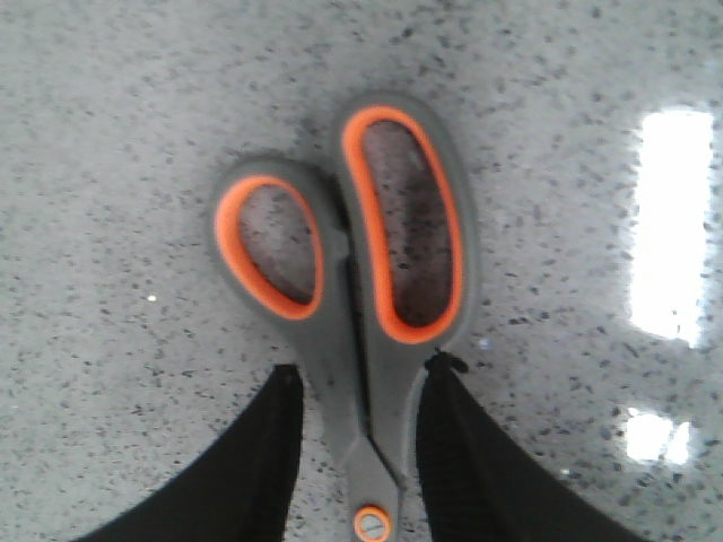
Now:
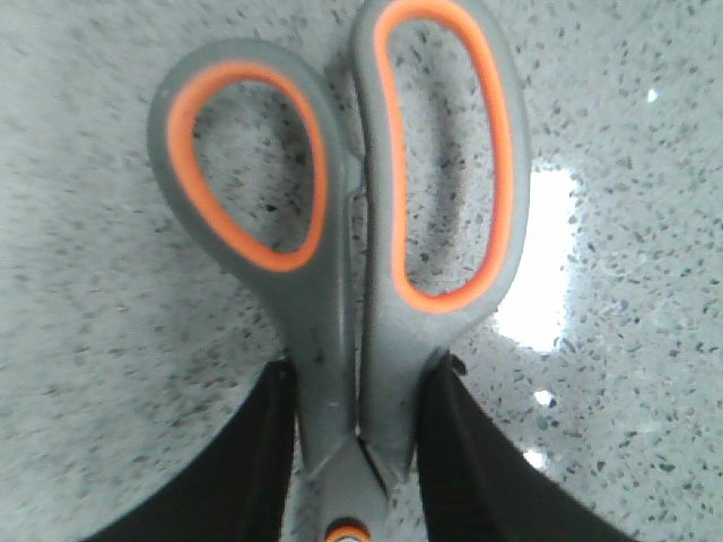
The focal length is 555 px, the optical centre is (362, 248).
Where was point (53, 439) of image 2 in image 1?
[142, 453]
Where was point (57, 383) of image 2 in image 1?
[139, 402]
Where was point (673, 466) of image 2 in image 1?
out of view
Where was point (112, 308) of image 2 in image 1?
[179, 335]
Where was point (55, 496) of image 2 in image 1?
hidden
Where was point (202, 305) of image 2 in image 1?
[255, 330]
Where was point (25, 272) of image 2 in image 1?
[108, 306]
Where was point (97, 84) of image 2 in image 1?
[149, 132]
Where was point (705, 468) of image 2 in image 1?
out of view
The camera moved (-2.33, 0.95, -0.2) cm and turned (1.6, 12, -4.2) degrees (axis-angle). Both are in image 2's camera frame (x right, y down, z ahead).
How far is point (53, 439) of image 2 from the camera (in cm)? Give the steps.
Match in image 1: (142, 453)
Lens distortion: small
With the camera's turn undone = (142, 453) rotated by (-1.6, -12, 4.2) degrees = (-29, 473)
Disparity in x = -29 - 53 = -82 px
Pixels from centre = -29 - 362 = -391 px
Depth = (focal length × move right - pixels from centre × move ahead) / disparity = (555 × (-2.33) - (-391) × (-0.2)) / (-82) = (-1293.15 - 78.2) / (-82) = -1371.35 / (-82) = 16.7 cm
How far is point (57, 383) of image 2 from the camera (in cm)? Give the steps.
Match in image 1: (139, 402)
Lens distortion: small
With the camera's turn undone = (139, 402) rotated by (-1.6, -12, 4.2) degrees = (-27, 415)
Disparity in x = -27 - 57 = -84 px
Pixels from centre = -27 - 362 = -389 px
Depth = (focal length × move right - pixels from centre × move ahead) / disparity = (555 × (-2.33) - (-389) × (-0.2)) / (-84) = (-1293.15 - 77.8) / (-84) = -1370.95 / (-84) = 16.3 cm
